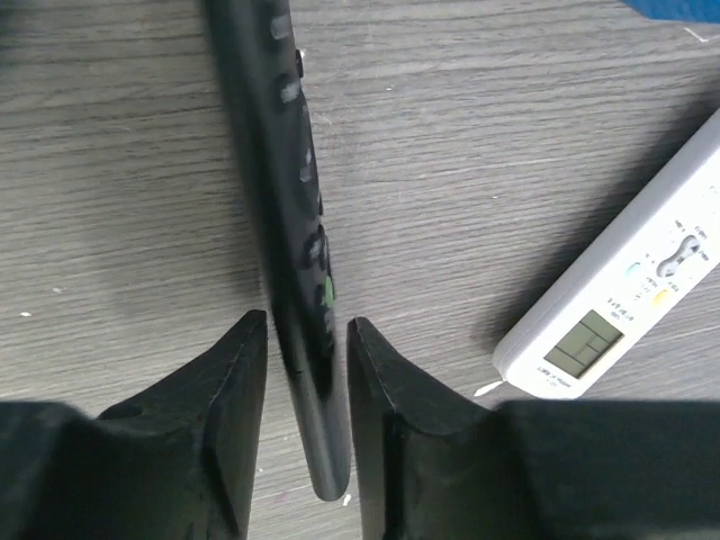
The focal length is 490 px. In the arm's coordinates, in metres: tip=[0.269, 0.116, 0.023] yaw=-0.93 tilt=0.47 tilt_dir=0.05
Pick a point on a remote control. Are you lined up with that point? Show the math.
Remote control: pixel (714, 191)
Going straight down, the gripper lands at: (305, 326)
Offset right in the picture ~ 0.145 m
Offset up in the picture ~ 0.032 m
Picture right, in the arm's axes = (cos(yaw), sin(yaw)) = (cos(-0.93), sin(-0.93)) = (0.598, -0.802)
Picture up, in the arm's axes = (-sin(yaw), cos(yaw)) = (0.802, 0.598)
Move = offset right * picture right + offset up * picture up = 0.145 * (0.598, -0.802) + 0.032 * (0.802, 0.598) = (0.112, -0.097) m
Goal = tip + move = (0.269, 0.116) + (0.112, -0.097) = (0.381, 0.019) m
Length of the move = sqrt(0.112**2 + (-0.097)**2) = 0.148 m
Lined up (within 0.02 m)? 0.148 >= 0.02, so no
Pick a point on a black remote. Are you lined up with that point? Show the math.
Black remote: pixel (258, 56)
Going straight down, the gripper lands at: (305, 326)
Offset right in the picture ~ -0.012 m
Offset up in the picture ~ 0.078 m
Picture right, in the arm's axes = (cos(yaw), sin(yaw)) = (cos(-0.93), sin(-0.93)) = (0.598, -0.802)
Picture up, in the arm's axes = (-sin(yaw), cos(yaw)) = (0.802, 0.598)
Move = offset right * picture right + offset up * picture up = -0.012 * (0.598, -0.802) + 0.078 * (0.802, 0.598) = (0.055, 0.056) m
Goal = tip + move = (0.269, 0.116) + (0.055, 0.056) = (0.324, 0.172) m
Length of the move = sqrt(0.055**2 + 0.056**2) = 0.078 m
Lined up (within 0.02 m)? 0.078 >= 0.02, so no
